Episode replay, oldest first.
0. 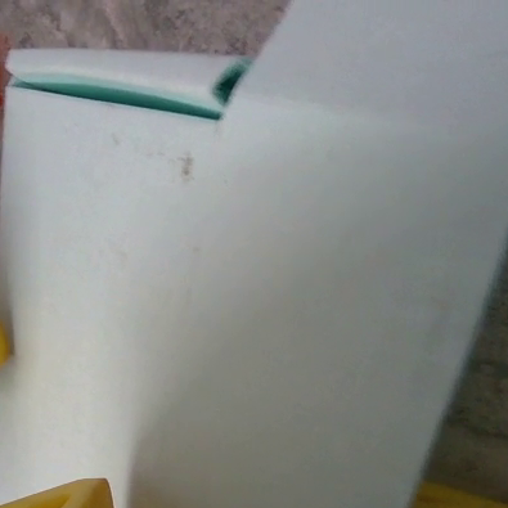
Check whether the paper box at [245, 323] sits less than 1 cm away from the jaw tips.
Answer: nope
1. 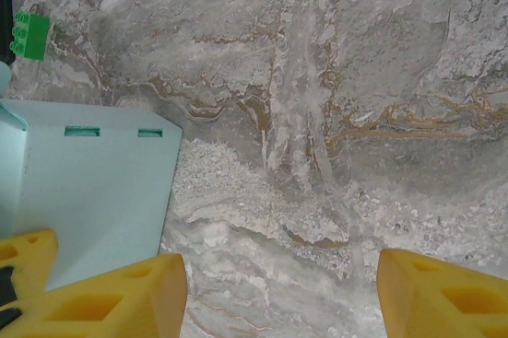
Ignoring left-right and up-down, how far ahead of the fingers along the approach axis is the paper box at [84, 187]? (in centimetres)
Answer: 10 cm
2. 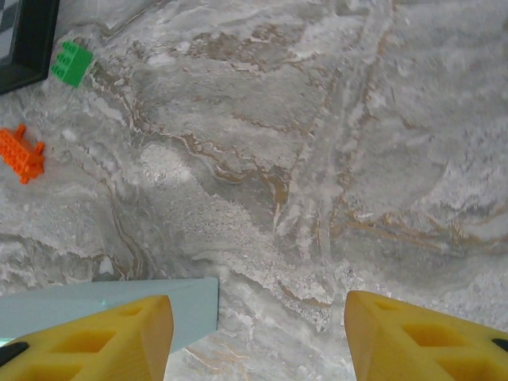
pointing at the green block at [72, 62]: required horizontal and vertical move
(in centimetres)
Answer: left: 22 cm; up: 5 cm
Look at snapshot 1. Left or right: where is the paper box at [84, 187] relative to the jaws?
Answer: left
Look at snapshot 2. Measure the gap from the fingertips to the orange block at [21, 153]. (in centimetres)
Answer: 43 cm
